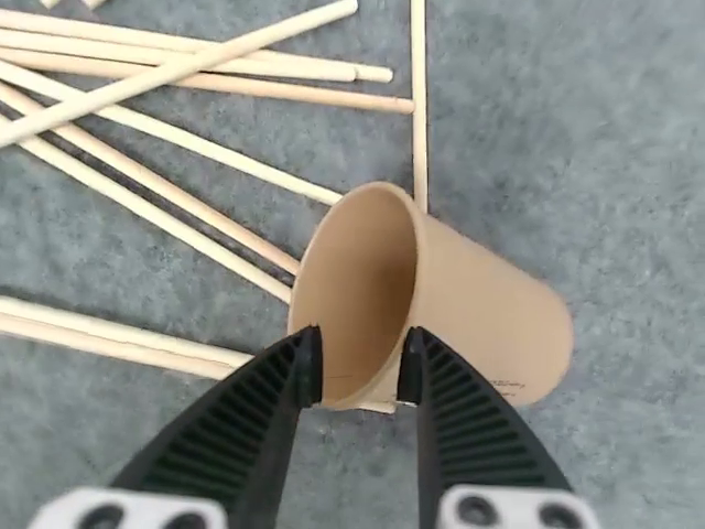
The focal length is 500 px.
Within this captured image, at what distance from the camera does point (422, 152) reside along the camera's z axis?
0.205m

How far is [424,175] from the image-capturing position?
0.678 ft

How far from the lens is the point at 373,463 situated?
210 mm

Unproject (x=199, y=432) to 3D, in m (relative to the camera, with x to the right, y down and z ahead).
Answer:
(-0.027, 0.031, 0.092)

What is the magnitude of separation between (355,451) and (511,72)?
173 millimetres

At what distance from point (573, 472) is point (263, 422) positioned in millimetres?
206

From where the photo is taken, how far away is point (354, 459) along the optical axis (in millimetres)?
207

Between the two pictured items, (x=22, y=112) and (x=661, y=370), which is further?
(x=661, y=370)

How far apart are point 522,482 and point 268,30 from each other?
0.547ft

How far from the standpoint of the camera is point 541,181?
0.741 feet

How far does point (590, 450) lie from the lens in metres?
0.247

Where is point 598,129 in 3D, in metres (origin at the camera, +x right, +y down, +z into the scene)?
(0.116, -0.061, 0.234)

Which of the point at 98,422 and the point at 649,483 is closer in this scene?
the point at 98,422

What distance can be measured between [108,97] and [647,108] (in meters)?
0.237

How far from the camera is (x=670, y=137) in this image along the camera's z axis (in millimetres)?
248

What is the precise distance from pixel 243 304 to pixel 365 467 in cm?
8.6

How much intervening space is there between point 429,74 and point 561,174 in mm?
78

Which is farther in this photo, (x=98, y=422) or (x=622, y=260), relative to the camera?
(x=622, y=260)

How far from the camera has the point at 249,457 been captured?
0.089 m

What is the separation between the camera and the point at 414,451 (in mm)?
216

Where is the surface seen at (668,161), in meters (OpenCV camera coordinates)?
(0.159, -0.049, 0.249)
